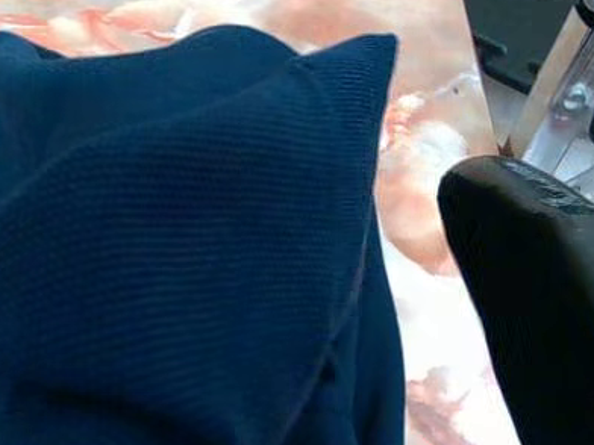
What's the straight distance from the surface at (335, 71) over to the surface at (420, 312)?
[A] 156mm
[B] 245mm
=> A
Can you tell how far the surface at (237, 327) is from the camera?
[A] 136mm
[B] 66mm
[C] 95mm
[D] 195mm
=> B
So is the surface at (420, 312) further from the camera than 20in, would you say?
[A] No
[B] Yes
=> A
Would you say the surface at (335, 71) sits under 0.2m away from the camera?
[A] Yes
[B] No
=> A
